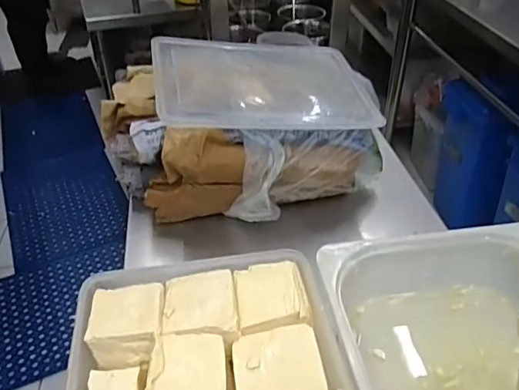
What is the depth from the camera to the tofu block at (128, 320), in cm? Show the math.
Edge pixels: (124, 287), (124, 368)
True size across the line of sight ≈ 8.6 cm
Apparent size = 368 - 287 = 81 px
Focal length ≈ 480 px
Depth = focal length × true size / apparent size = 480 × 8.6 / 81 = 51.0 cm
